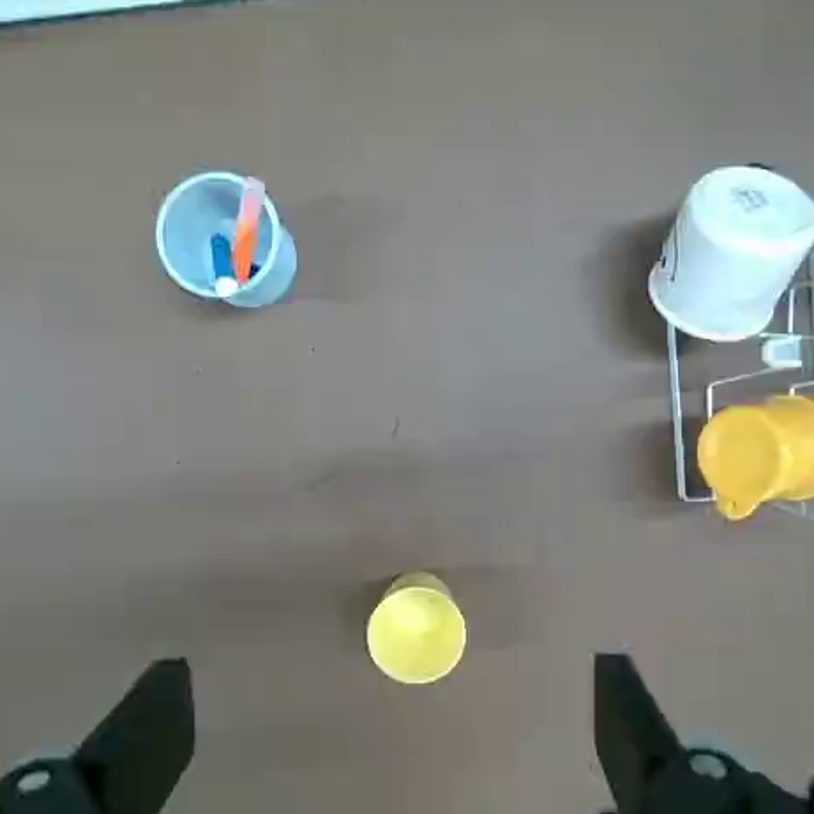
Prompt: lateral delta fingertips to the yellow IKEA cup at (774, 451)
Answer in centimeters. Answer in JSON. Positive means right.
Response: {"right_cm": 22.4}

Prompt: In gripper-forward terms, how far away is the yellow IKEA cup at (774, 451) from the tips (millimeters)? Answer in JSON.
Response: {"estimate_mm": 283}

